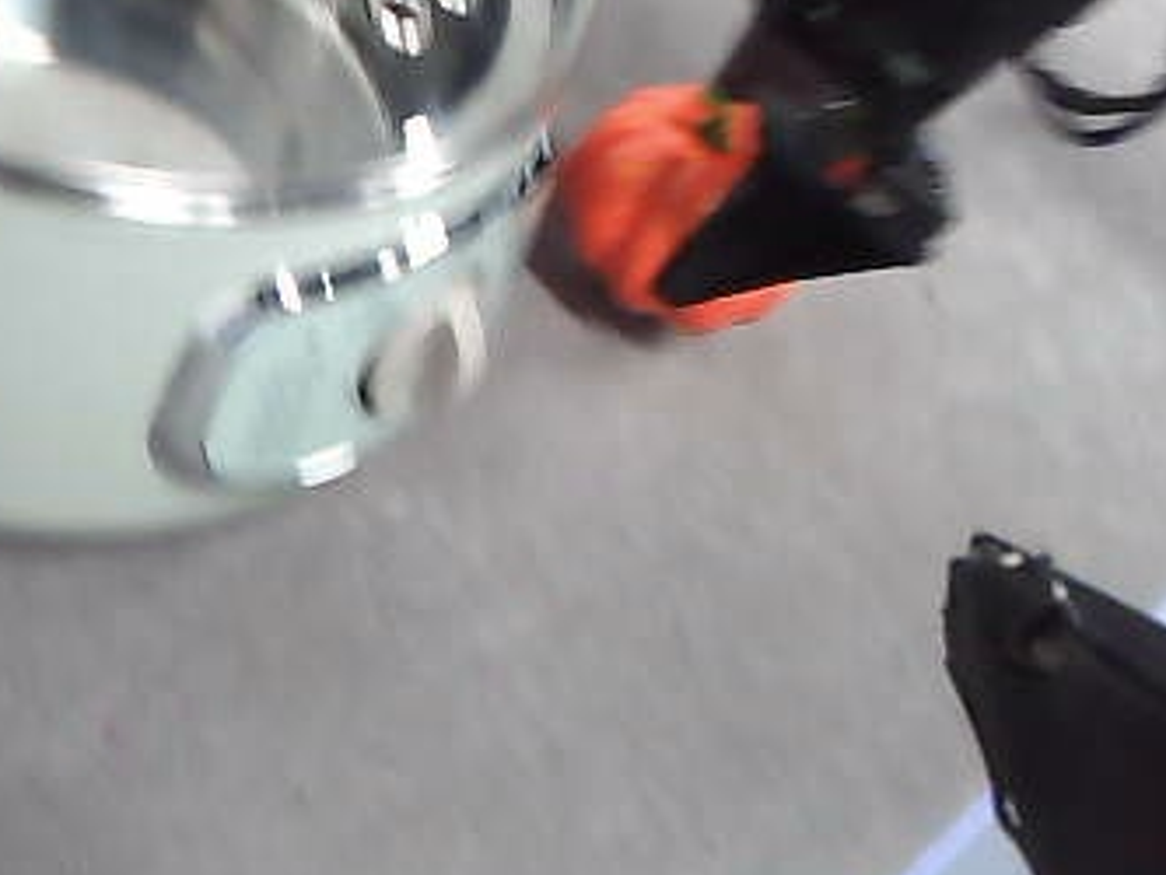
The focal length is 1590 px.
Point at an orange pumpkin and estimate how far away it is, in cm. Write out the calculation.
Location: (656, 166)
Opposite edges: (646, 87), (689, 332)
Apparent span = sqrt((689 - 646)^2 + (332 - 87)^2) = 249 px
True span ≈ 7.9 cm
Depth = focal length * true span / apparent span = 1590 * 7.9 / 249 = 50.4 cm
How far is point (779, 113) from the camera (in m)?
0.44
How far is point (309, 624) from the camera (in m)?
0.42
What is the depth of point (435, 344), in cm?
36.7
